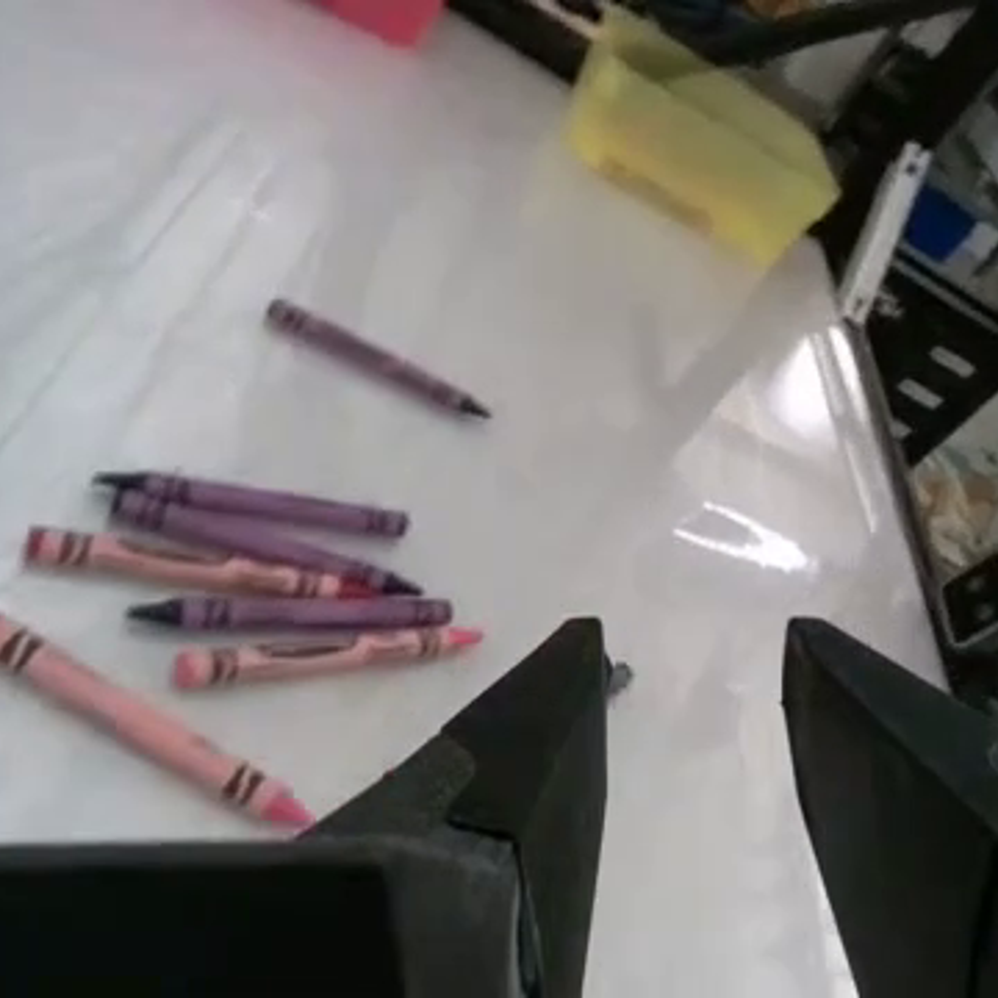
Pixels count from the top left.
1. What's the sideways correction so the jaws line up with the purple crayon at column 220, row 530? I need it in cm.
Close to 12.3 centimetres left.
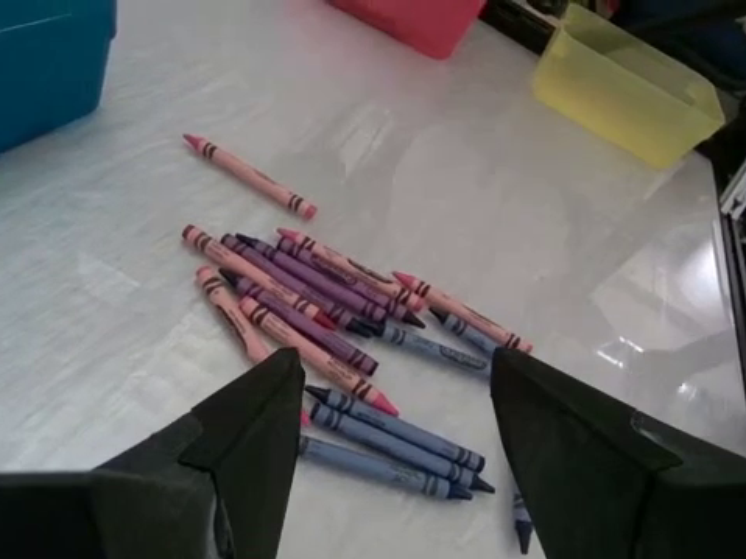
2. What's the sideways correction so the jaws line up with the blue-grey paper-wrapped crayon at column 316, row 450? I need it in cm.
Close to 2.4 centimetres left.
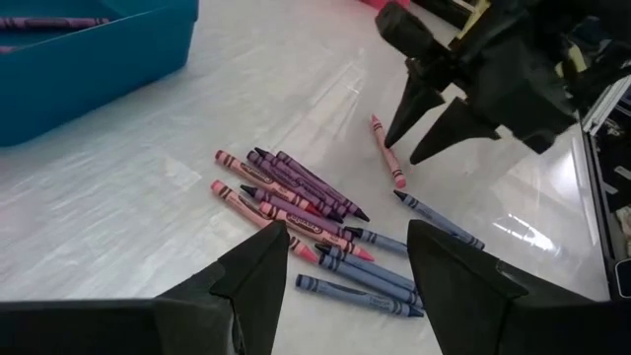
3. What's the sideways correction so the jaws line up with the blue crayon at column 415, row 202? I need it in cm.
Close to 7.5 centimetres right.
